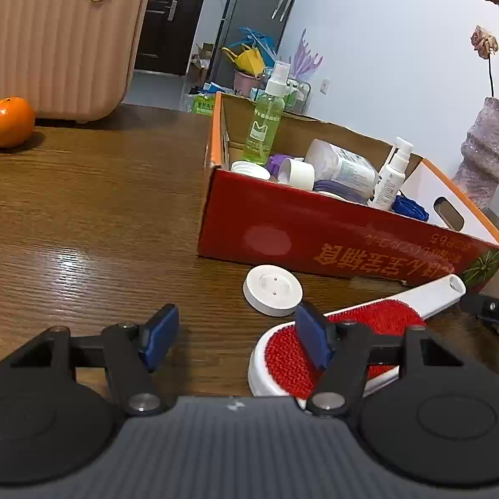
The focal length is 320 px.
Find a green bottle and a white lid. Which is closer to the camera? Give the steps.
Green bottle: pixel (270, 102), depth ≈ 33.2 cm
White lid: pixel (273, 290), depth ≈ 20.5 cm
Compare the depths: 20.5 < 33.2
Answer: white lid
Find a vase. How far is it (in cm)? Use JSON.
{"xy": [495, 142], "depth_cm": 43.9}
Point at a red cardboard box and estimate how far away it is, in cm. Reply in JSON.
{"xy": [256, 222], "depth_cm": 20.7}
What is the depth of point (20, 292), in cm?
15.8
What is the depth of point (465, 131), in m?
0.757
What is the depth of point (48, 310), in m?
0.157
